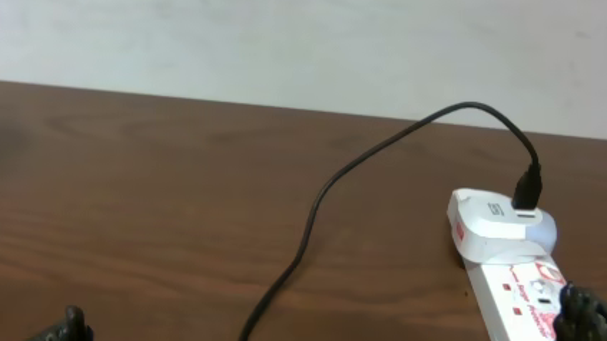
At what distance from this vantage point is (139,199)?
1.374 ft

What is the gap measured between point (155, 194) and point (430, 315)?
0.262 m

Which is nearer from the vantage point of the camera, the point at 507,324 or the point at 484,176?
the point at 507,324

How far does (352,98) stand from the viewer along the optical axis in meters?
0.611

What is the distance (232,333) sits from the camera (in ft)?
0.974

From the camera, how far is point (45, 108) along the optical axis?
0.576m

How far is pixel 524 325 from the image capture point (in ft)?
0.923

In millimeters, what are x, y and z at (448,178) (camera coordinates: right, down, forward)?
(154, 8, 490)

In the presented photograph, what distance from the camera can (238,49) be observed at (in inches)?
23.28

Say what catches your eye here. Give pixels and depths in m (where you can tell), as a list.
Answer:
- socket (520, 333): 0.277 m
- cable (314, 211)

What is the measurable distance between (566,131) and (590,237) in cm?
24.0

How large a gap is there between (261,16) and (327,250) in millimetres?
326

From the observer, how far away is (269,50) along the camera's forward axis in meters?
0.589

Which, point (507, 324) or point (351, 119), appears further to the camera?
point (351, 119)

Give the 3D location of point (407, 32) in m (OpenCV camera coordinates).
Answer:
(0.127, -0.168, 0.566)

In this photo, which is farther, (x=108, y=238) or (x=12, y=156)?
(x=12, y=156)

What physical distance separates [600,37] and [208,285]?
53.5 centimetres

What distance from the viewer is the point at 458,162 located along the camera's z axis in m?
0.525
